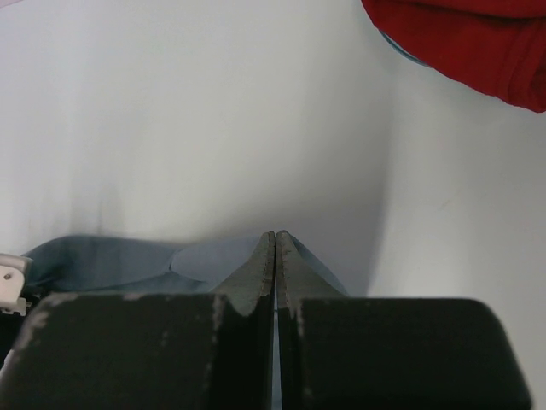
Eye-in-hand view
Tell me how far into the scene the surface at (316, 89) sits, measured from the camera.
A. 0.37 meters
B. 0.17 meters
A. 0.37 meters
From the camera, how far is the surface at (136, 23)?
A. 0.27 meters
B. 1.78 meters
C. 0.50 meters
D. 0.94 meters
C. 0.50 meters
What's the range from the camera to the surface at (207, 123)?
A. 0.42 meters
B. 0.21 meters
A. 0.42 meters
How far does the surface at (192, 102) sit from the surface at (136, 23)?
A. 0.40 meters
B. 0.18 meters
B. 0.18 meters
Find the distance between the surface at (443, 32) and the camera.
A. 0.44 meters
B. 0.22 meters
C. 0.87 meters
D. 1.73 meters
B. 0.22 meters
Please estimate how far the surface at (221, 104) lies from the surface at (443, 32).
A. 0.14 meters
B. 0.27 meters
B. 0.27 meters
The surface at (80, 51) is how far from the camera?
A. 2.83 meters
B. 0.55 meters
C. 0.95 meters
D. 1.64 meters
B. 0.55 meters
Tell me the distance between the camera and the surface at (192, 102).
A. 0.27 meters
B. 1.17 meters
C. 0.71 meters
D. 0.44 meters
D. 0.44 meters
